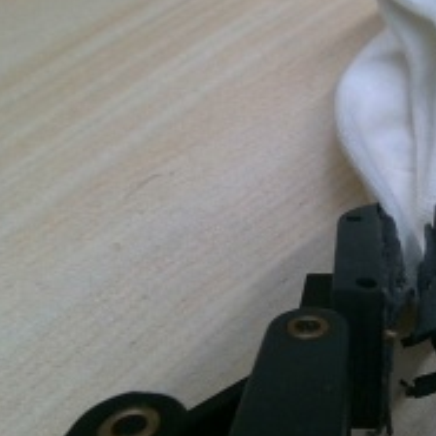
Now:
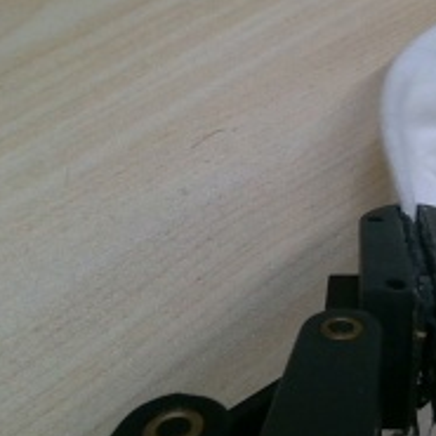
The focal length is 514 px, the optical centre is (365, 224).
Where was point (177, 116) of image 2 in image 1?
[110, 164]
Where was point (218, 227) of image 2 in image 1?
[154, 283]
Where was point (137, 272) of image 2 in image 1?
[66, 341]
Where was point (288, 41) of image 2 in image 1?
[230, 70]
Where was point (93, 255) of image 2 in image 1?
[17, 327]
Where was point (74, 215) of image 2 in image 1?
out of view
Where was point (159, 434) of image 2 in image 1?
on the gripper
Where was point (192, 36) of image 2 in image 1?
[125, 76]
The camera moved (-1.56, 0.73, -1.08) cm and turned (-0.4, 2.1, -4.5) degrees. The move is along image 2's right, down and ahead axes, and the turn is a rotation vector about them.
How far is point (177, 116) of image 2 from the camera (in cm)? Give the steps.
Same point in image 1: (110, 164)
Lens distortion: small
Corrected for the turn = (110, 164) rotated by (0.4, -2.1, 4.5) degrees = (92, 138)
Parallax in x = 92 - 177 = -85 px
Pixels from centre = 92 - 365 = -273 px
Depth = (focal length * move right - pixels from centre * move ahead) / parallax = (514 * (-1.56) - (-273) * (-1.08)) / (-85) = (-801.84 - 294.84) / (-85) = -1096.68 / (-85) = 12.9 cm
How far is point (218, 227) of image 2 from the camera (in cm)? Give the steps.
Same point in image 1: (154, 283)
Lens distortion: small
Corrected for the turn = (154, 283) rotated by (0.4, -2.1, 4.5) degrees = (128, 263)
Parallax in x = 128 - 218 = -90 px
Pixels from centre = 128 - 365 = -237 px
Depth = (focal length * move right - pixels from centre * move ahead) / parallax = (514 * (-1.56) - (-237) * (-1.08)) / (-90) = (-801.84 - 255.96) / (-90) = -1057.8 / (-90) = 11.8 cm
